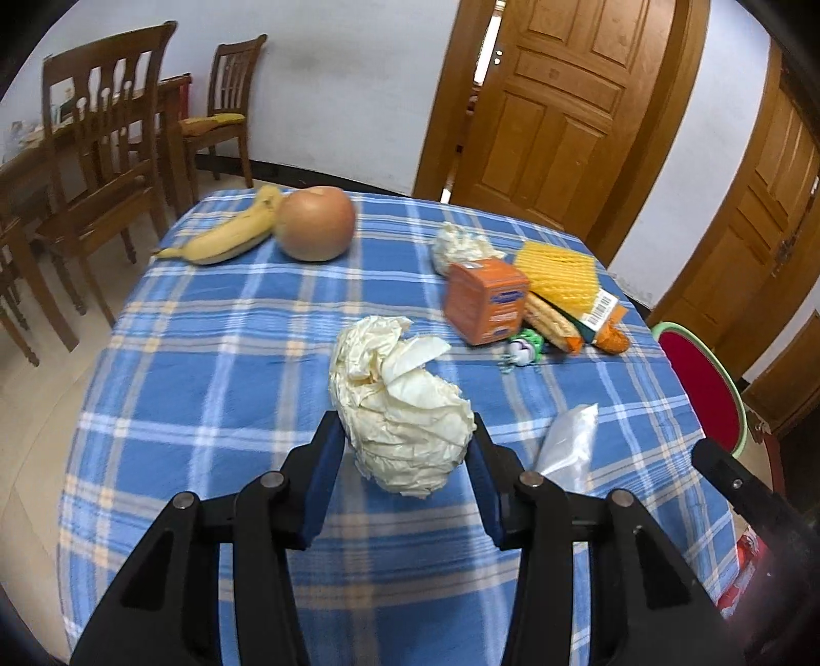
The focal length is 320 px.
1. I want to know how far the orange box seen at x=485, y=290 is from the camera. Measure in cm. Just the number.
19.9
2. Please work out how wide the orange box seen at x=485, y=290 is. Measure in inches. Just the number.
2.3
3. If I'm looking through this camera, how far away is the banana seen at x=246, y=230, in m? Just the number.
0.239
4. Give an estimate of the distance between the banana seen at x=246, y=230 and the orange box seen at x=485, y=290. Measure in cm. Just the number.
20.6
